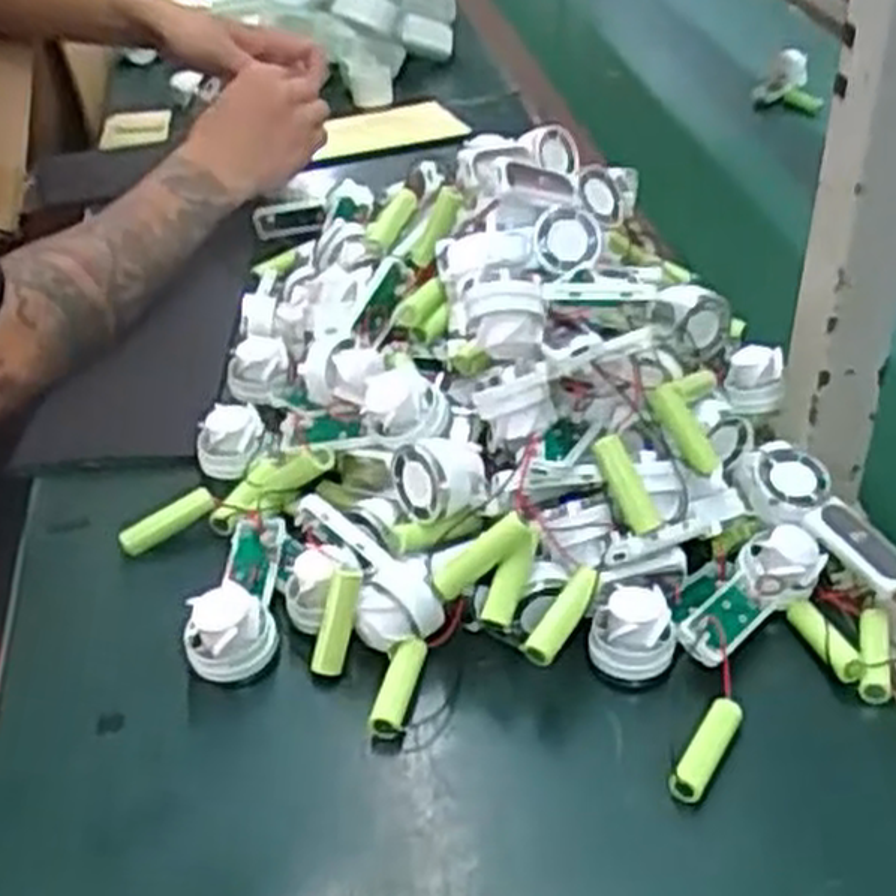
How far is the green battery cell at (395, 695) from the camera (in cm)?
53.2
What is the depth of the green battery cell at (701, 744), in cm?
50.8
